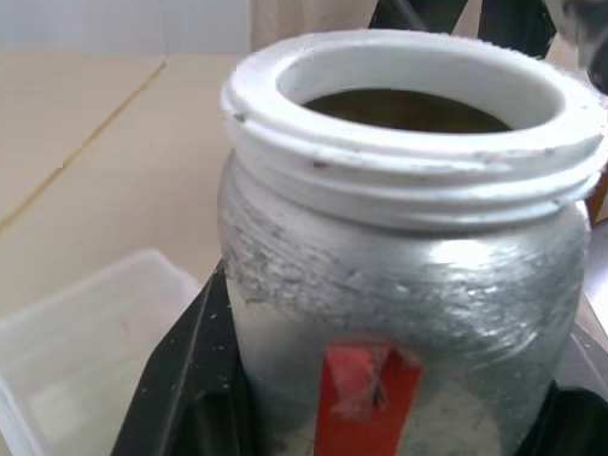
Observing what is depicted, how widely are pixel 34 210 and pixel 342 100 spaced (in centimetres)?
34.5

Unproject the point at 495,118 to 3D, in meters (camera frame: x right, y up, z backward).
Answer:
(0.026, 0.015, -0.063)

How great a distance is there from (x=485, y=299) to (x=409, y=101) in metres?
0.030

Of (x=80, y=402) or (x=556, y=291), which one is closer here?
(x=556, y=291)

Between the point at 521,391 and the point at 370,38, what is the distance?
49 millimetres

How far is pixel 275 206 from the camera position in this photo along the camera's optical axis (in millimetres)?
54

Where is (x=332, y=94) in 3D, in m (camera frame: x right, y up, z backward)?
(0.004, 0.019, -0.066)

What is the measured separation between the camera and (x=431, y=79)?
0.065 meters

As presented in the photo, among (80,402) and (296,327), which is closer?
(296,327)

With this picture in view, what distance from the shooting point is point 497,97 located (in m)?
0.063

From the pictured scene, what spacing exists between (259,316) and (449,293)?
2.2 centimetres

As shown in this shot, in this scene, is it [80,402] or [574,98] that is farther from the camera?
[80,402]

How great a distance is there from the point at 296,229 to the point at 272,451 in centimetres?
3.3

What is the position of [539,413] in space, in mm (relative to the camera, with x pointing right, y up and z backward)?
(31, -25, -62)

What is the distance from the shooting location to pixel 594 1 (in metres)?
0.219

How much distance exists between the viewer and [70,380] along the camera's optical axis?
0.749ft

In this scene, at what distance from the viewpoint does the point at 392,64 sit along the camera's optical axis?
6.5 centimetres

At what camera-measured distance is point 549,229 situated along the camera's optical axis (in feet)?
0.177

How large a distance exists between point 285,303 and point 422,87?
1.42 inches

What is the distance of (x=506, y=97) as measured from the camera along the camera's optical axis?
0.062 meters

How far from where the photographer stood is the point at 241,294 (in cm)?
5.8
